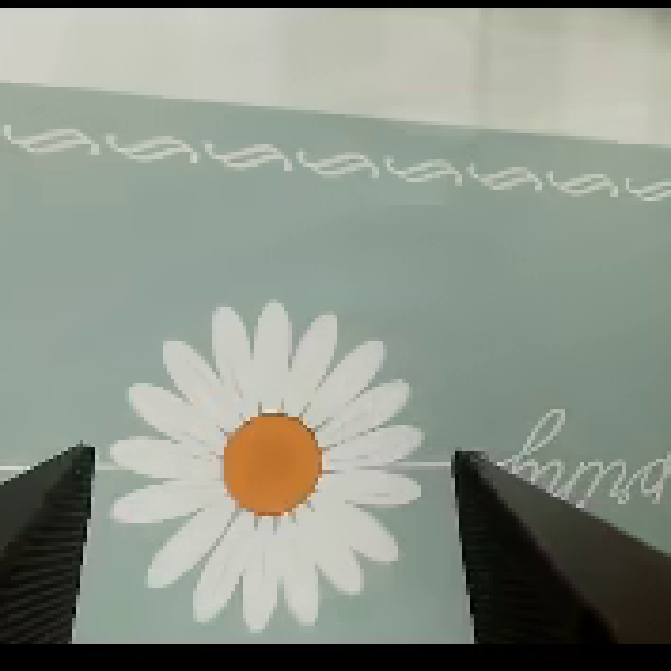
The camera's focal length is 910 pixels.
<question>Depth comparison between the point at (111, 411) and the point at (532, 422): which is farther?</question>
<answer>The point at (532, 422).</answer>
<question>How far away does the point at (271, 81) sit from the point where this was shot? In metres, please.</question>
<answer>About 0.333 metres.</answer>
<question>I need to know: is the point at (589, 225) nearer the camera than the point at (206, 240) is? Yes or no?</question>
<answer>No.</answer>
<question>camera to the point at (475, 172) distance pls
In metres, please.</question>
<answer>About 0.359 metres.</answer>
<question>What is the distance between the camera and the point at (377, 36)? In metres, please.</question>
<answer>About 0.345 metres.</answer>
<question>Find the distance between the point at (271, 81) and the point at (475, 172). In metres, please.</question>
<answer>About 0.088 metres.</answer>
